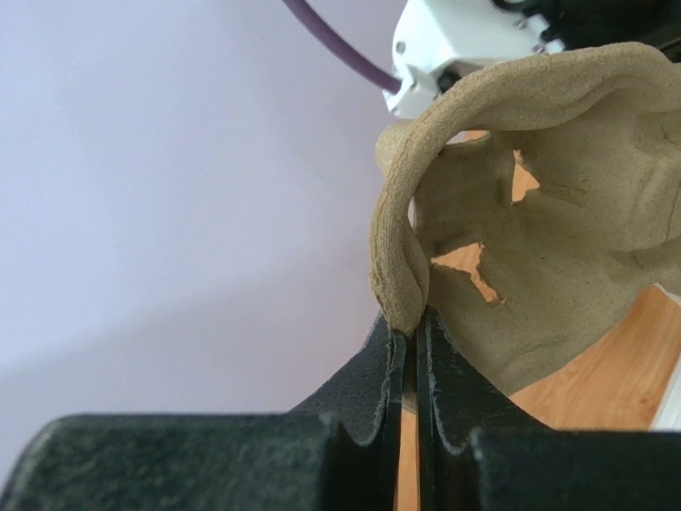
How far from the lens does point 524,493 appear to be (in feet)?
0.095

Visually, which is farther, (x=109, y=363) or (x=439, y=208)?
(x=109, y=363)

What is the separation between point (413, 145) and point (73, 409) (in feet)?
2.297

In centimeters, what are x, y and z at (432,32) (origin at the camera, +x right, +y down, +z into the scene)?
(4.2, -10.1, 22.9)

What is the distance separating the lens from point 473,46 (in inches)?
8.78

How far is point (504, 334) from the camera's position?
0.155 metres

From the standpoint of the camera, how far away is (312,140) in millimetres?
694

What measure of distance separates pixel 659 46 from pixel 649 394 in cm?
43.1

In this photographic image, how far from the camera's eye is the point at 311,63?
0.659 m

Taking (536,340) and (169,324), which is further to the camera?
(169,324)

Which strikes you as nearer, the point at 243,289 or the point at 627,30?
the point at 627,30

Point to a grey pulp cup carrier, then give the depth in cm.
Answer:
(617, 184), 14.2 cm

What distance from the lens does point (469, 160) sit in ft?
0.483

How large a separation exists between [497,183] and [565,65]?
2.05 inches

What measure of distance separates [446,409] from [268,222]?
0.649 metres

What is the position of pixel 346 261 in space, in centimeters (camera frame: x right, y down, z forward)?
(1.1, 0.9, 79.3)

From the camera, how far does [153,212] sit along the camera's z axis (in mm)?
641

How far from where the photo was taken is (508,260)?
16.5 centimetres
